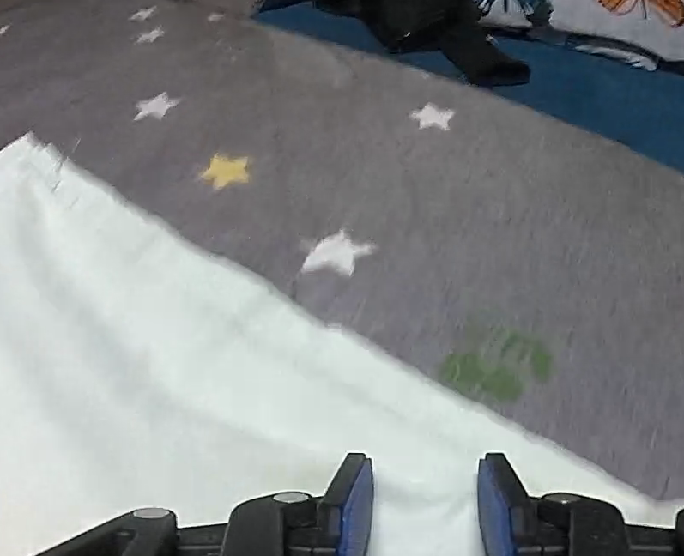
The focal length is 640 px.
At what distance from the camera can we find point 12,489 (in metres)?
0.16

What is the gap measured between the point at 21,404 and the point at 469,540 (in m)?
0.14

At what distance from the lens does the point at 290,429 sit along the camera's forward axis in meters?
0.18

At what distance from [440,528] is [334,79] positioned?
10.04 inches

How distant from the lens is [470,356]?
0.20 m

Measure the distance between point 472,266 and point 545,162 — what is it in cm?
8.5

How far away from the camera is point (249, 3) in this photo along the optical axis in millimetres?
1208

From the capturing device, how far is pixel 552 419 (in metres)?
0.18

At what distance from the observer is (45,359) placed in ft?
0.64

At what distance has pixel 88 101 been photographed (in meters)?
0.33

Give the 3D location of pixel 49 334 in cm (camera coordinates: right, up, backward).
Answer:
(-10.2, -1.8, -20.4)

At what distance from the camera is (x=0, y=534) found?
14.9 centimetres

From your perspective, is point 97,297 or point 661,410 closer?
point 661,410

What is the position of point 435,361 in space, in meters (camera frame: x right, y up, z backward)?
(0.029, -0.026, -0.196)

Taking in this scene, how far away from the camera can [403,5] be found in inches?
43.19

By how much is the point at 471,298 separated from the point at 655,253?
0.08 metres

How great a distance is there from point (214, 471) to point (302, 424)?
0.03 meters

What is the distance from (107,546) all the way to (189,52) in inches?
13.66

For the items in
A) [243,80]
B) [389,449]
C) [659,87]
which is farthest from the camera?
[659,87]

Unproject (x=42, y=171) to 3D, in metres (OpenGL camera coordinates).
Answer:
(-0.138, 0.050, -0.267)

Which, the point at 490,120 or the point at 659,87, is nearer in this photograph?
the point at 490,120

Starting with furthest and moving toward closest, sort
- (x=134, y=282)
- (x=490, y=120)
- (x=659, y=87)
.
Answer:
(x=659, y=87)
(x=490, y=120)
(x=134, y=282)
